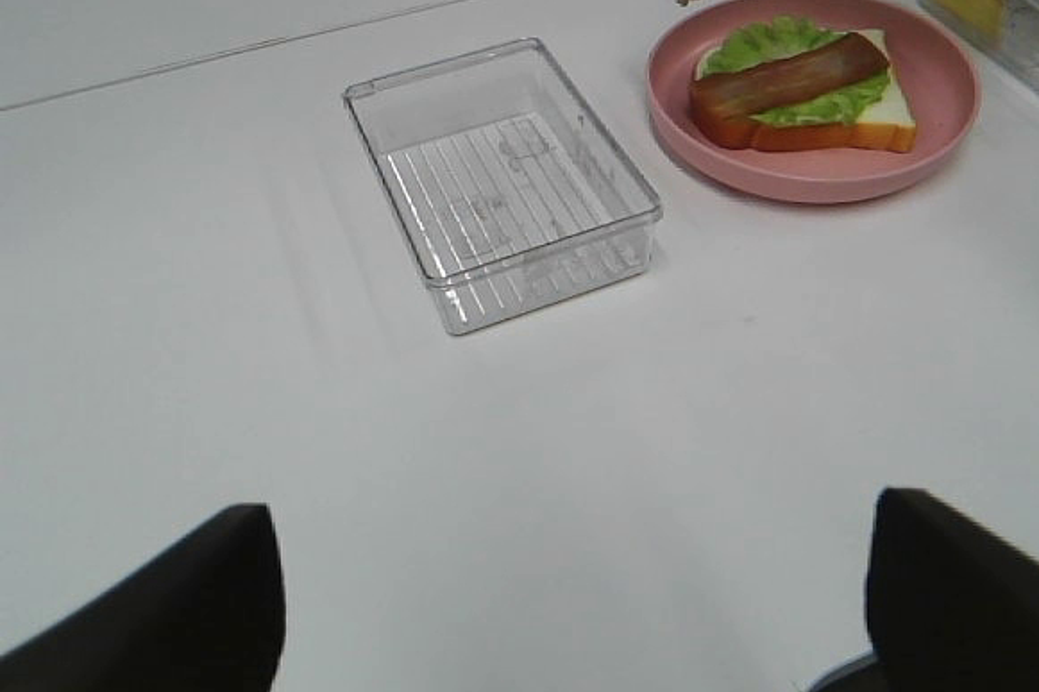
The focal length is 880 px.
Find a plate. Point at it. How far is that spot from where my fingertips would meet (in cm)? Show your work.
Where the fingertips would meet: pixel (568, 557), depth ~ 12.1 cm
Plate: pixel (939, 83), depth ~ 58.1 cm
Forward = object depth - fingertip depth = 58.1 - 12.1 = 46.0 cm
Right of the fingertips ~ 24.2 cm
Down from the fingertips ~ -19.0 cm
Distance = sqrt(forward**2 + right**2 + down**2) = sqrt(46.0**2 + 24.2**2 + (-19.0)**2) = 55.3 cm
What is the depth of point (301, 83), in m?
0.642
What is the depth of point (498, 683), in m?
0.353
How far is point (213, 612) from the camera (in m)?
0.099
